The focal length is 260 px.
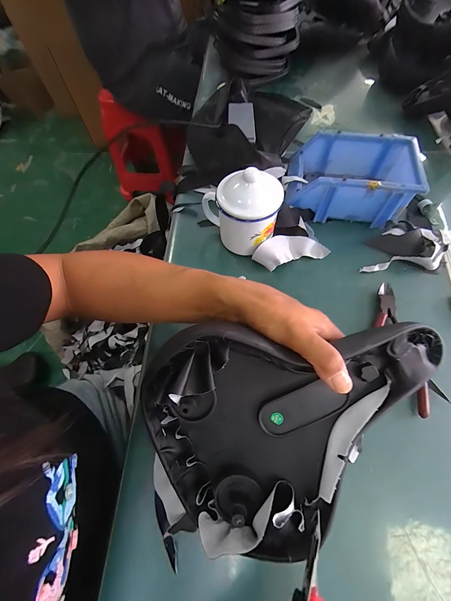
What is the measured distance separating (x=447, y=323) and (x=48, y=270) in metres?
0.473

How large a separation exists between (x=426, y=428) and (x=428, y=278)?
20.1cm

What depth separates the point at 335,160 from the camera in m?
0.439

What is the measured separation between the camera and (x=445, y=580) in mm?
229

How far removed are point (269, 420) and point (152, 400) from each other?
0.331 feet

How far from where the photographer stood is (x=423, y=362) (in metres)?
0.206

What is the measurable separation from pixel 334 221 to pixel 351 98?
1.748ft

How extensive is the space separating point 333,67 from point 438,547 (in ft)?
3.167

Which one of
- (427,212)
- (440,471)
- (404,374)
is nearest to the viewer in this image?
(404,374)

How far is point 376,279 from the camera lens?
1.188 feet

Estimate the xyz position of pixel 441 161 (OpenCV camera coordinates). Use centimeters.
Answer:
(41.4, -26.8, 50.0)

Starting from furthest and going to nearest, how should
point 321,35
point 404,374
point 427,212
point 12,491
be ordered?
point 321,35
point 427,212
point 404,374
point 12,491

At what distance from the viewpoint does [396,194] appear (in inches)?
13.92

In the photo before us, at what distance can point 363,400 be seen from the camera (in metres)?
0.207

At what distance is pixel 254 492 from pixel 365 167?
500mm

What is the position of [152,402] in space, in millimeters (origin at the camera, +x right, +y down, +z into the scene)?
(-64, 89, 225)

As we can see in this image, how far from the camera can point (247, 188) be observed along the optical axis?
0.312m

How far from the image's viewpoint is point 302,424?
210 mm

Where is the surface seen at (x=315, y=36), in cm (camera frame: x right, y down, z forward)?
(24.7, -72.7, 70.9)

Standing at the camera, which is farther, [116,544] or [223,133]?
[223,133]

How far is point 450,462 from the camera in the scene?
27.1cm

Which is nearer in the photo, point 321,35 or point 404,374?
point 404,374

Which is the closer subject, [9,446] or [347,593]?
[9,446]
